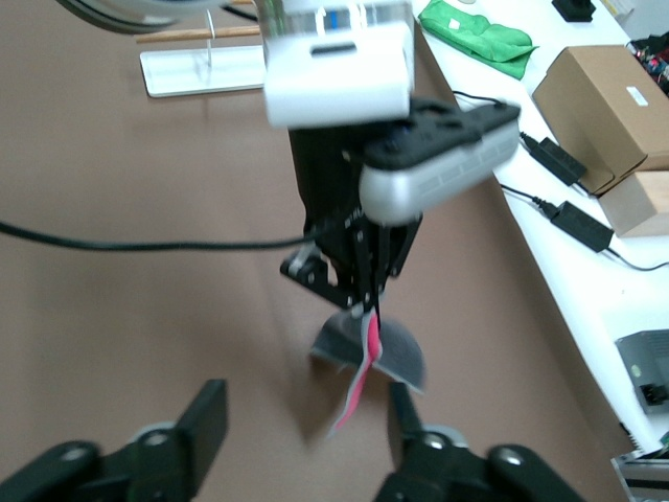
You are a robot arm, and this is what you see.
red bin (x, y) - not in frame
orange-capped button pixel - not in frame
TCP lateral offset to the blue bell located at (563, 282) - no blue bell visible
